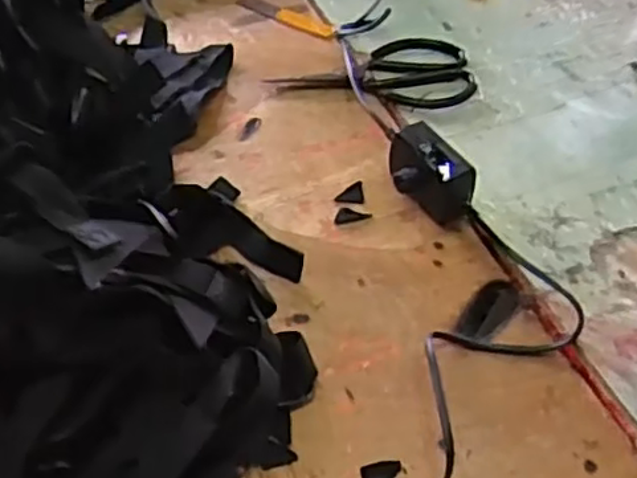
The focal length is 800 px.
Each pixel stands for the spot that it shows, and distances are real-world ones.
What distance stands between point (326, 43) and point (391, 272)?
0.868 ft

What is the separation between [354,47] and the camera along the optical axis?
0.739 m

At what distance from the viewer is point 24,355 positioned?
0.457m

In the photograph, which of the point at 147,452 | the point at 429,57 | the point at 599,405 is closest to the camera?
the point at 147,452

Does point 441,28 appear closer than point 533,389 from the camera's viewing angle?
No

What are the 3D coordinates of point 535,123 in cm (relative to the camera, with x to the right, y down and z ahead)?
(17.6, -9.4, 67.1)

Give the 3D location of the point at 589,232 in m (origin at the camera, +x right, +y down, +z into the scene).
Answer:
(0.194, -0.004, 0.590)

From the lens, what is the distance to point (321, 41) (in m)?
0.747

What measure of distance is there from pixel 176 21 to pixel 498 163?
0.343m

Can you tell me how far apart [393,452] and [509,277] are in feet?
0.525

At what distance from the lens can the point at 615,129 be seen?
0.667m

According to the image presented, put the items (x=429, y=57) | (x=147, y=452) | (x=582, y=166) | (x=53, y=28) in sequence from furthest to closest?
(x=429, y=57) > (x=582, y=166) > (x=53, y=28) > (x=147, y=452)

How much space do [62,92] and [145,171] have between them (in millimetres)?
82

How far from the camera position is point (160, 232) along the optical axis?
504 mm

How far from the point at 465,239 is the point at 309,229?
4.56 inches

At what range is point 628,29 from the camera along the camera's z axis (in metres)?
0.760

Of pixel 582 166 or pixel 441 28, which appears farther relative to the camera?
pixel 441 28

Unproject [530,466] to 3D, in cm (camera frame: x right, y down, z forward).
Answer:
(12.7, 13.8, 49.2)

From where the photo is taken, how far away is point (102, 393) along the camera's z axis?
0.470 m

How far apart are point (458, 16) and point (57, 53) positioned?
0.389 meters

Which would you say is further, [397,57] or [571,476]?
[397,57]

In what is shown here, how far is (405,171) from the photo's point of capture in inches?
24.07

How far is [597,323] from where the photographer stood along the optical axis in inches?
21.19
